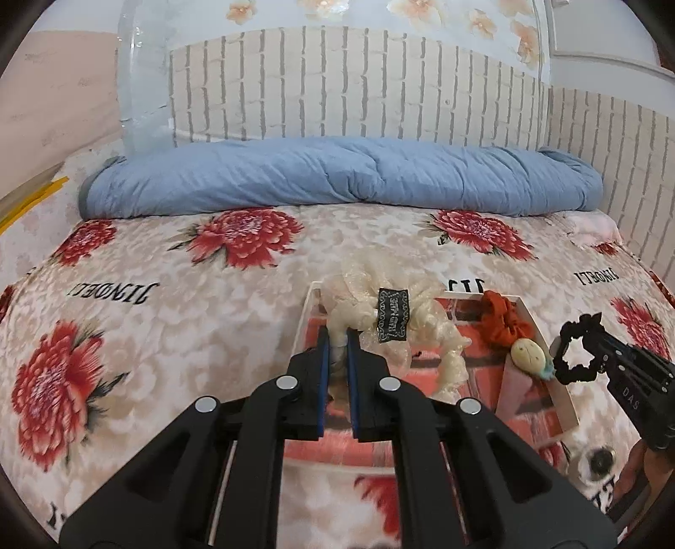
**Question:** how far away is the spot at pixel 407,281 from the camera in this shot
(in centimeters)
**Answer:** 13

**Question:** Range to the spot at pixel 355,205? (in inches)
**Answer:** 26

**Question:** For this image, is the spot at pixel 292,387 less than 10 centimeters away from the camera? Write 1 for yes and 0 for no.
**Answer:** 1

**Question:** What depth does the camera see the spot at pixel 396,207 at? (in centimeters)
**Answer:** 68

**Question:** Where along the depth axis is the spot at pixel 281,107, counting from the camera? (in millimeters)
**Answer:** 870

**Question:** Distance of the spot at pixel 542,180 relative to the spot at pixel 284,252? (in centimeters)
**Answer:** 85

